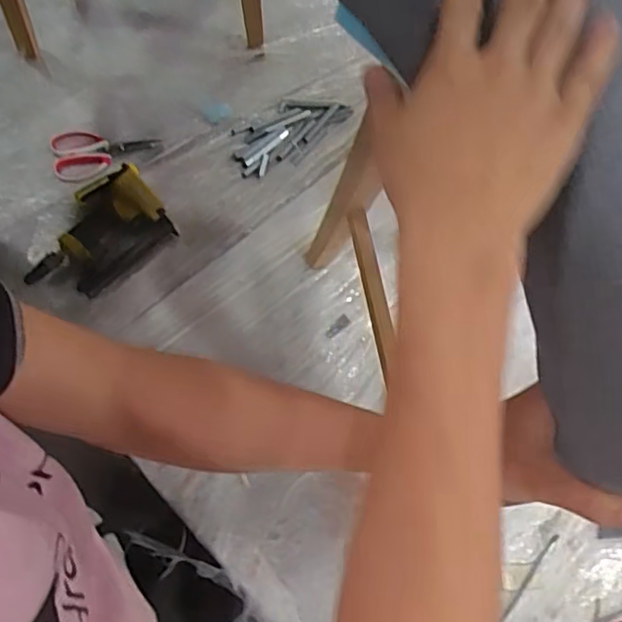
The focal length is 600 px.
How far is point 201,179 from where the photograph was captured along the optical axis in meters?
1.040

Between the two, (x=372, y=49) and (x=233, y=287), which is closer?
(x=372, y=49)

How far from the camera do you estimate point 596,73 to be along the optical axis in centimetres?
30.3

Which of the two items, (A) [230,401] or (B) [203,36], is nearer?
(A) [230,401]

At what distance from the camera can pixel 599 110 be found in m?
0.303

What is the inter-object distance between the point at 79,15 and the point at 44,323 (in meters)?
1.014

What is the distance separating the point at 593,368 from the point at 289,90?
95.0 centimetres

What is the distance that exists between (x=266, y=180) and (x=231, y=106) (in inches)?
6.09

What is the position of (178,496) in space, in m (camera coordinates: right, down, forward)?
(-0.190, 0.266, 0.863)

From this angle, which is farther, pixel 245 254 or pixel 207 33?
pixel 207 33

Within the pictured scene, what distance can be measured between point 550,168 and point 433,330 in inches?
4.13

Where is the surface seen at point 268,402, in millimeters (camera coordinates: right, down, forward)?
(-30, 63, 418)

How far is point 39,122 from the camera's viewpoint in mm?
1049

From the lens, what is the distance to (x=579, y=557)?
2.952ft

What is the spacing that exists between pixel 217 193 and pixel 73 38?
1.433ft

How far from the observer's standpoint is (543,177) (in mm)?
295

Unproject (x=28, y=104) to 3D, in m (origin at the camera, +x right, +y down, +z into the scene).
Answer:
(-0.495, -0.362, 1.059)

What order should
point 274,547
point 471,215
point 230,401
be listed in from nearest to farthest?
point 471,215
point 230,401
point 274,547

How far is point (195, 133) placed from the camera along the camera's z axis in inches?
41.81

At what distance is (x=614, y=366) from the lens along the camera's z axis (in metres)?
0.285

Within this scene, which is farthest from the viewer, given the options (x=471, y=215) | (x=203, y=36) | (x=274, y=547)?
(x=203, y=36)

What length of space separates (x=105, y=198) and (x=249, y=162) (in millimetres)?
252

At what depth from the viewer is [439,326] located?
0.888 ft
